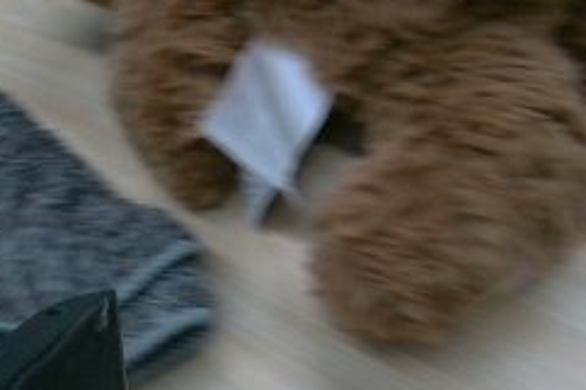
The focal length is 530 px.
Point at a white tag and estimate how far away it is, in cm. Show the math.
Pixel: (265, 115)
Edge pixels: (242, 182), (287, 49)
Span in the image = √((287 − 242)² + (182 − 49)²) = 140 px
Physical span ≈ 5.0 cm
Distance = focal length × physical span ÷ span in the image = 530 × 5.0 ÷ 140 = 18.9 cm
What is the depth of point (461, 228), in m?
0.13
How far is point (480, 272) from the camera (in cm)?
13.2
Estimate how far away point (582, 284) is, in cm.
17.5
